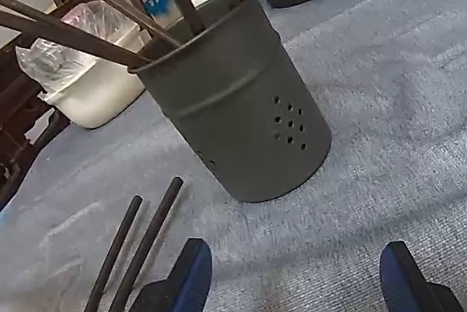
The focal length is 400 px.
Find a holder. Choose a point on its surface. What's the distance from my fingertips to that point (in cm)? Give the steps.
Where the fingertips would meet: pixel (293, 252), depth ≈ 12.9 cm
Holder: pixel (232, 92), depth ≈ 18.2 cm
Forward = object depth - fingertip depth = 18.2 - 12.9 = 5.3 cm
Right of the fingertips ≈ -2.8 cm
Down from the fingertips ≈ -6.0 cm
Straight-line distance = √(forward² + right² + down²) = √(5.3² + (-2.8)² + (-6.0)²) = 8.5 cm
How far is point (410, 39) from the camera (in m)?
0.283
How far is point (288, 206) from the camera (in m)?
0.211
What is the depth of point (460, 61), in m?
0.232
